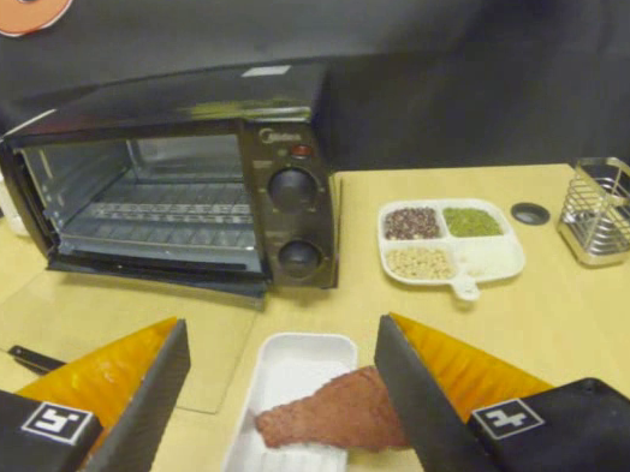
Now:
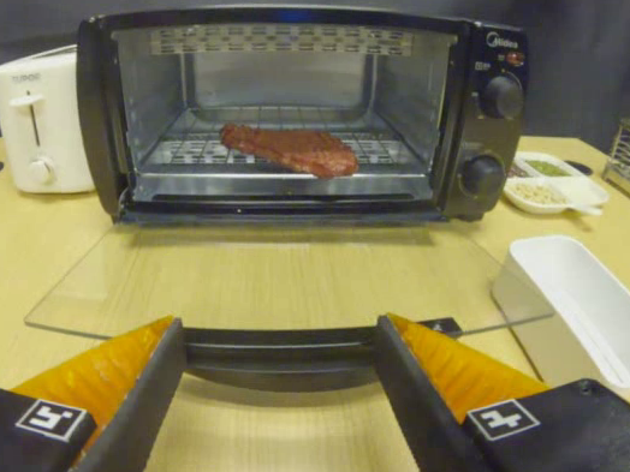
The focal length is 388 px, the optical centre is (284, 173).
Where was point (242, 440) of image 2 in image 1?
hidden
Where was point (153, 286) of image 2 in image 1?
[61, 315]
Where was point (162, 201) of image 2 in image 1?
[78, 255]
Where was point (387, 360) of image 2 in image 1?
on the gripper
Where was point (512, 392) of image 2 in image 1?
on the gripper
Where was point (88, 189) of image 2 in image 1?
hidden
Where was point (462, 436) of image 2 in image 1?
on the gripper
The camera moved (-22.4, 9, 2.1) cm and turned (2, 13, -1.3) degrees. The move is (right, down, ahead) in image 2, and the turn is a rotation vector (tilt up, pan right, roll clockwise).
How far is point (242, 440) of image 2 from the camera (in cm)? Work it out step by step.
In image 1: hidden, so can't triangulate
Depth ≈ 14.5 cm
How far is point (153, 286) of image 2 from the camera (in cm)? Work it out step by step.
In image 1: (61, 315)
Lens distortion: too large to triangulate
Depth ≈ 25.1 cm
